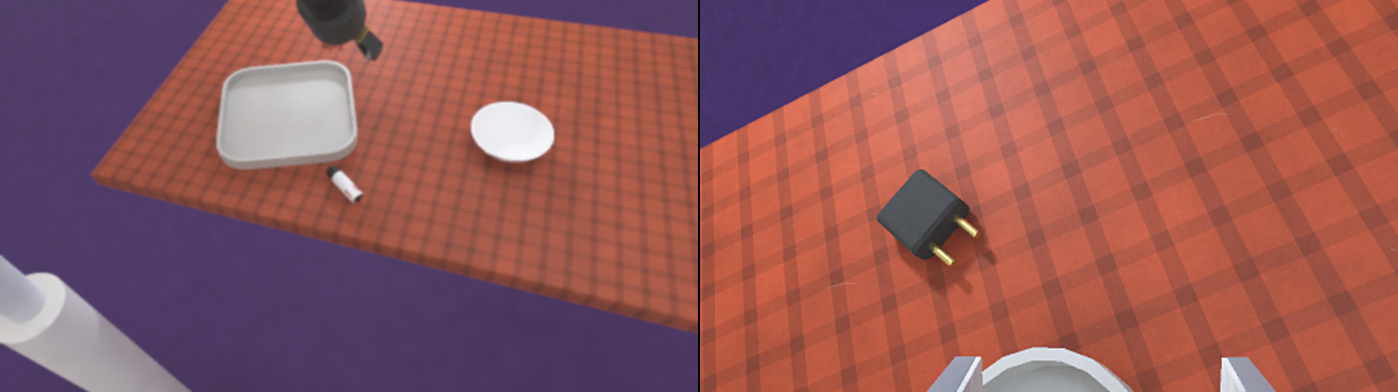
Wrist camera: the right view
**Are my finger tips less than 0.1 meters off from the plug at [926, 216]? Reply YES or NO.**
NO

